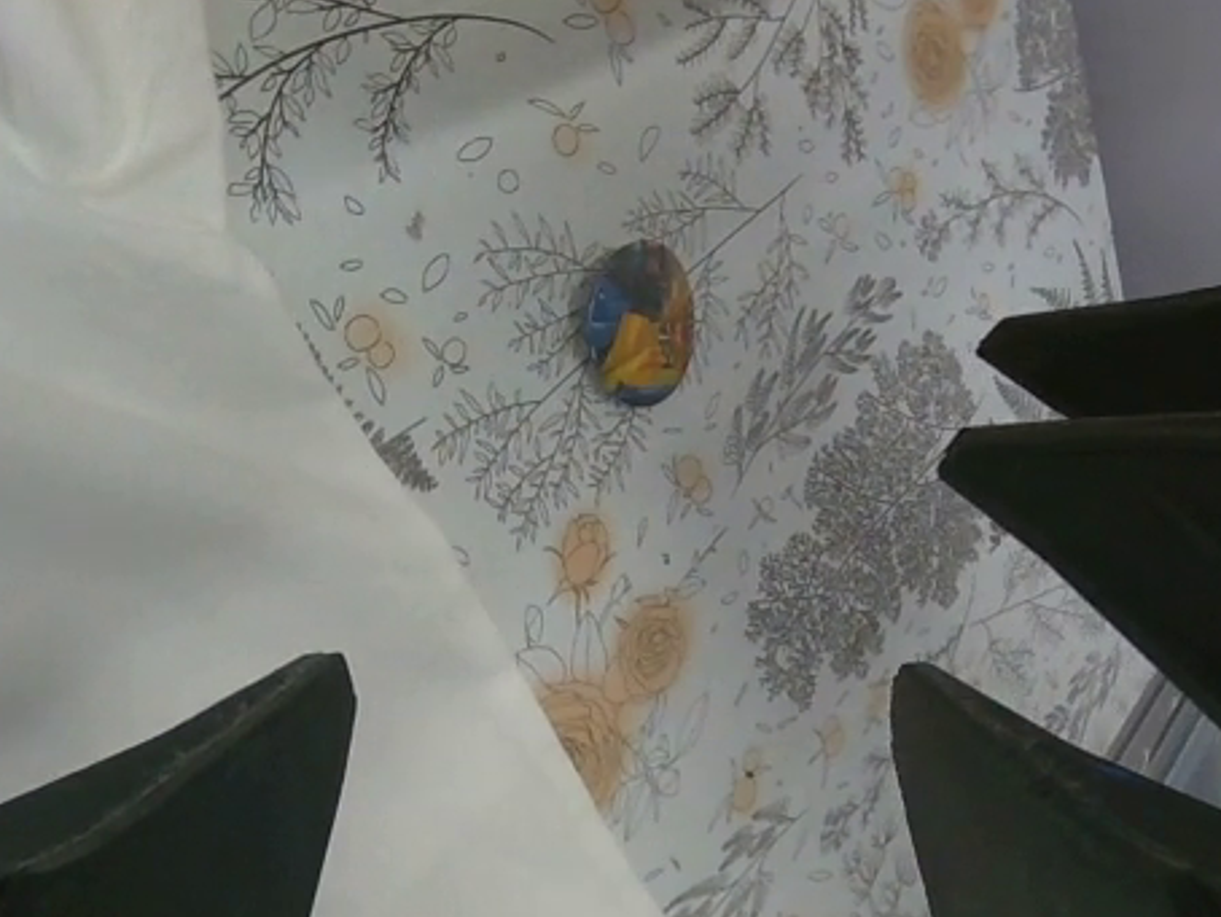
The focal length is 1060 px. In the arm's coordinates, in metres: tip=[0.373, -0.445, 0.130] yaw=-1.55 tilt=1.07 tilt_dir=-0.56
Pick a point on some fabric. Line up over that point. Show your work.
Fabric: pixel (84, 493)
Spot straight below the gripper: (280, 620)
Error right in the image ≈ -0.038 m
Error up in the image ≈ 0.027 m
Image right, in the arm's axes = (cos(yaw), sin(yaw)) = (cos(-1.55), sin(-1.55)) = (0.021, -1.000)
Image up, in the arm's axes = (-sin(yaw), cos(yaw)) = (1.000, 0.021)
Move = error right · image right + error up · image up = -0.038 · (0.021, -1.000) + 0.027 · (1.000, 0.021) = (0.026, 0.039) m
Target = tip + move = (0.373, -0.445) + (0.026, 0.039) = (0.399, -0.406) m
Length of the move = √(0.026² + 0.039²) = 0.047 m
Already lined up (within 0.02 m)? 0.047 ≥ 0.02, so no
